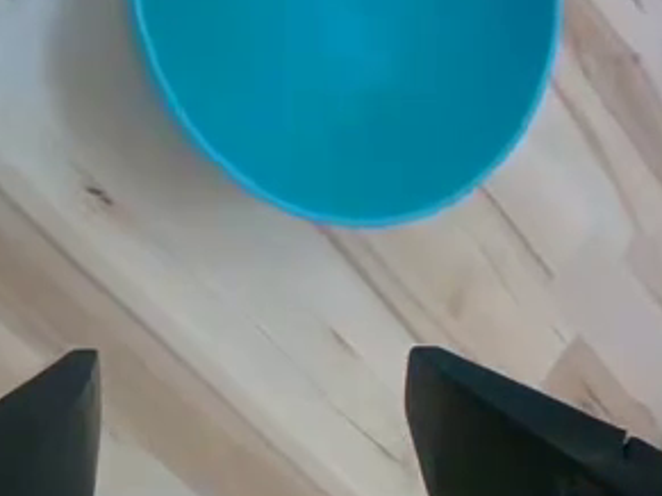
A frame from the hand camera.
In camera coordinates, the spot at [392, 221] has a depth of 23.5 cm.
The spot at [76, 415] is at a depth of 8.2 cm.
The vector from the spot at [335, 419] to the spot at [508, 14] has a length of 17.1 cm.
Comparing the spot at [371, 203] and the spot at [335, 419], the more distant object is the spot at [335, 419].
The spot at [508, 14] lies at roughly 27.0 cm from the camera.
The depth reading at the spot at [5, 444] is 6.8 cm.
